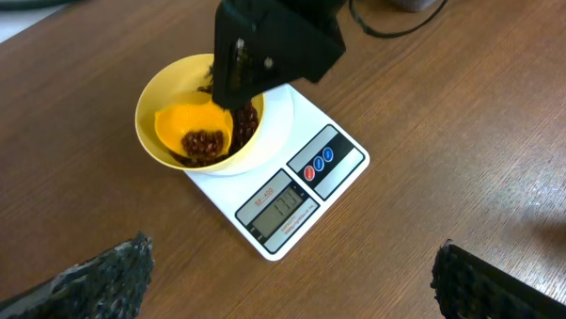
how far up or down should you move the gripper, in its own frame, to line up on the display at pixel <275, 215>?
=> 0.119m down.
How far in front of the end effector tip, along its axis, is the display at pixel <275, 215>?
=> 0.174m.
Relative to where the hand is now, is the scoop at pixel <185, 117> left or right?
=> Left.
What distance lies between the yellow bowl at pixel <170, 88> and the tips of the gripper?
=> 0.260m.
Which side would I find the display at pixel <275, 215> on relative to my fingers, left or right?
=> Left.
